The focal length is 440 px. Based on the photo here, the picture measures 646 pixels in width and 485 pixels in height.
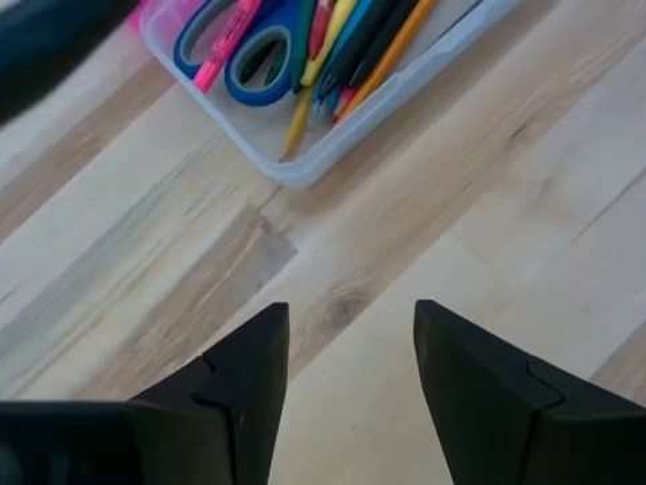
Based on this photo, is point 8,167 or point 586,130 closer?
point 586,130

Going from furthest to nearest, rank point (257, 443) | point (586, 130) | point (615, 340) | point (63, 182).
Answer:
1. point (63, 182)
2. point (586, 130)
3. point (615, 340)
4. point (257, 443)

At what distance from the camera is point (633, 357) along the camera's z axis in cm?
18.6

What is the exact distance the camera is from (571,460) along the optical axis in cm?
5.2

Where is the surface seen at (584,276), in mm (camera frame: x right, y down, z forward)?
(118, 15, 197)

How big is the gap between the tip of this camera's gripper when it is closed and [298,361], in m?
0.106

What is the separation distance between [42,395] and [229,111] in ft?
0.594

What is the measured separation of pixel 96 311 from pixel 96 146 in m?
0.100

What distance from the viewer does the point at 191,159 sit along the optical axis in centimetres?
24.4

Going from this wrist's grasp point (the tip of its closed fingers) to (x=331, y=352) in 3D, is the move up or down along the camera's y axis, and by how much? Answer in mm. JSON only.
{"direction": "down", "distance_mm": 32}

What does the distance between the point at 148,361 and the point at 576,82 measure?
0.848 ft

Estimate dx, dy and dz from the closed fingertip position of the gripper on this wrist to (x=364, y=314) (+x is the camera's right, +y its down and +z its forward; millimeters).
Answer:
(12, 14, 98)

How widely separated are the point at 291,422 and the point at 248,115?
16.1 centimetres

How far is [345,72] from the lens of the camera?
224 millimetres

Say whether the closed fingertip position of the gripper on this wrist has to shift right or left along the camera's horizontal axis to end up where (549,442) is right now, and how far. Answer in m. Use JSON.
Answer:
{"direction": "right", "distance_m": 0.021}

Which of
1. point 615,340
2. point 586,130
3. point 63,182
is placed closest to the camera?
point 615,340

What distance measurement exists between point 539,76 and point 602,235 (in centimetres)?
8.7

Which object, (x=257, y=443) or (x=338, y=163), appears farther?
(x=338, y=163)

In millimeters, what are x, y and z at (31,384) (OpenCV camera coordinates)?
(-154, 75, 225)

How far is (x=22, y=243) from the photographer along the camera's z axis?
24.8 centimetres

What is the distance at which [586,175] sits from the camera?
0.685 ft

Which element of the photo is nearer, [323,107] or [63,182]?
[323,107]

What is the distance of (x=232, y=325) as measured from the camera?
21.6 centimetres

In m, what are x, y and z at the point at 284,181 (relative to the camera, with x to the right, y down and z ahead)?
(-0.018, -0.029, 0.205)

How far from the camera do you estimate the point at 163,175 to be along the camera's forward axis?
24.5cm

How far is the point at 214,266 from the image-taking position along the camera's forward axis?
8.89 inches

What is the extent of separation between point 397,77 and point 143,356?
0.183 m
